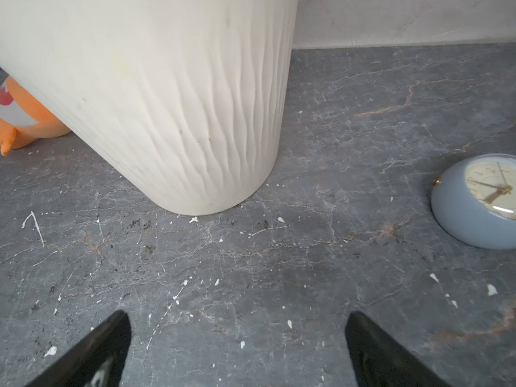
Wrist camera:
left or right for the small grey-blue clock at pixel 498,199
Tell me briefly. To grasp the small grey-blue clock at pixel 498,199, the jaws have to slide right.
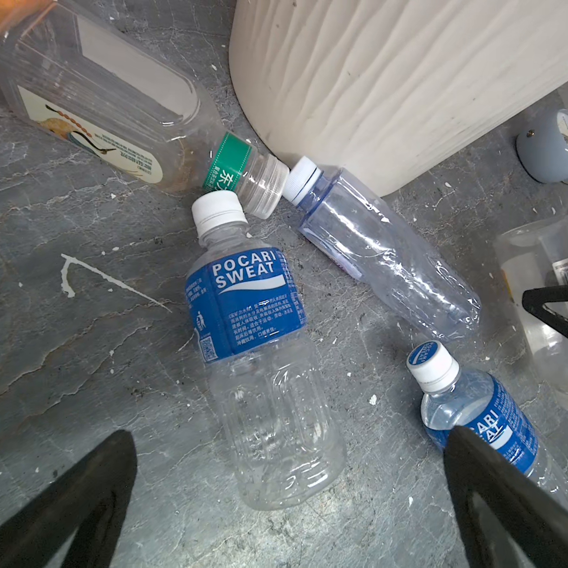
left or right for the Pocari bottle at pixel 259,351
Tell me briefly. To grasp the Pocari bottle at pixel 259,351, the jaws have to slide left.
